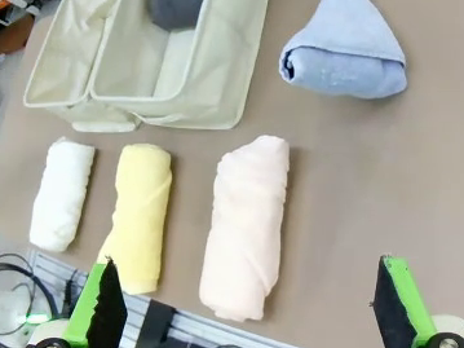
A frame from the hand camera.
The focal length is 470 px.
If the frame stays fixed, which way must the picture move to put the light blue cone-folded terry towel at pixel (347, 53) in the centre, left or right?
left

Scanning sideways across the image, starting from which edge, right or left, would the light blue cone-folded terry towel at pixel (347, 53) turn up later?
left

